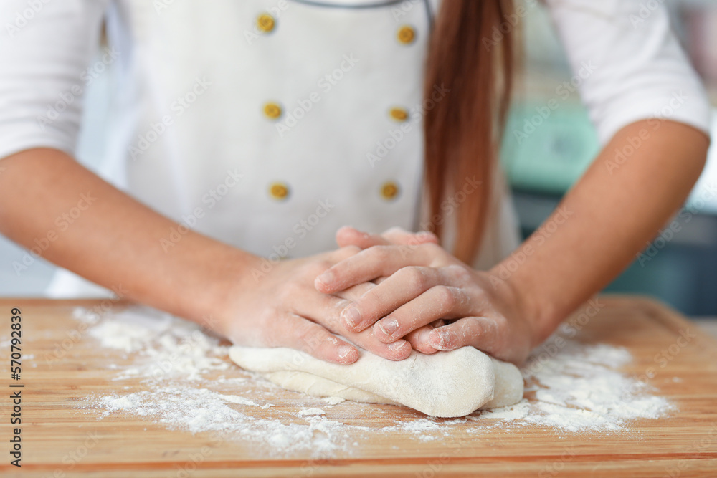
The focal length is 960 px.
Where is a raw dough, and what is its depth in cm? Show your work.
Pixel: (395, 380)
Edges: (229, 356), (522, 388)
Size in the image = sqrt((522 - 229)**2 + (388 - 356)**2) = 295 px
Actual size ~ 23.0 cm
Depth = focal length * actual size / size in the image = 960 * 23.0 / 295 = 74.8 cm
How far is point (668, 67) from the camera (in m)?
0.962
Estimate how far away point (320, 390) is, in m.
0.757
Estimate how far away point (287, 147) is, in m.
0.970
